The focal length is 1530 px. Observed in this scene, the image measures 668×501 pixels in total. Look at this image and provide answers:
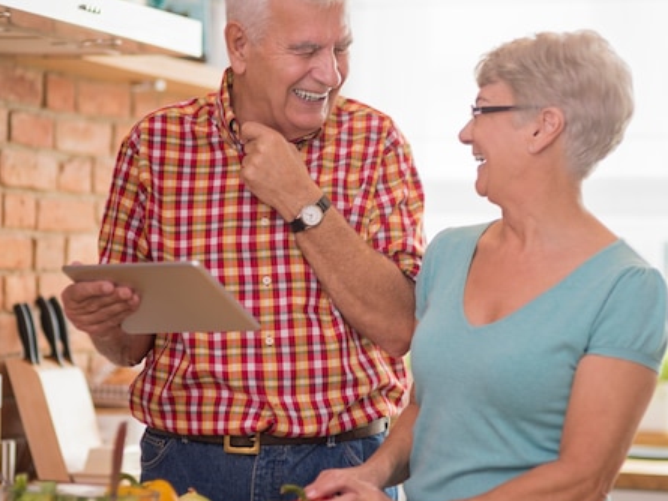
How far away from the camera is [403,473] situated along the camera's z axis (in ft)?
7.00

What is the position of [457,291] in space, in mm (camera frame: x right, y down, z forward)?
(166, 56, 2060)

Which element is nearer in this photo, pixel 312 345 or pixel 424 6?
pixel 312 345

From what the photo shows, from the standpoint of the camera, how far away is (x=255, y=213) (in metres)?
2.36

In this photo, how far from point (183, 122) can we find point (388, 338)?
1.65 feet

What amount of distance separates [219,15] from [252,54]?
1421mm

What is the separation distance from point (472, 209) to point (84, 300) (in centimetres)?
201

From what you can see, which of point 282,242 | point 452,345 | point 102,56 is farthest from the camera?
point 102,56

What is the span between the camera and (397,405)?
242 cm

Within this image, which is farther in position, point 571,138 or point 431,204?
point 431,204

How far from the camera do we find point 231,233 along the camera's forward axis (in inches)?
93.1

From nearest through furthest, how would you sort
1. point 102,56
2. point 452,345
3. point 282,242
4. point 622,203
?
1. point 452,345
2. point 282,242
3. point 102,56
4. point 622,203

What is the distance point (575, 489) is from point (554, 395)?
0.40 ft

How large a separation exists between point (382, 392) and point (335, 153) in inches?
14.9

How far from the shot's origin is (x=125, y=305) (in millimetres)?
2190

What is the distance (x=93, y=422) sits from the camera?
3.32 m

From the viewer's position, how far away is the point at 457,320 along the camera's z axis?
2008 mm

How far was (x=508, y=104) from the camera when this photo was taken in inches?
79.4

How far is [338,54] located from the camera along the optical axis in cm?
234

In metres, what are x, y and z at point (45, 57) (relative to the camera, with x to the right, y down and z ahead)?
(-0.60, -0.40, 3.19)

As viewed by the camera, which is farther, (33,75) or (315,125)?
(33,75)

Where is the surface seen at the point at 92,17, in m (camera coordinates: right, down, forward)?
(-0.43, -0.41, 2.71)

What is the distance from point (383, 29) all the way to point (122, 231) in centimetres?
182
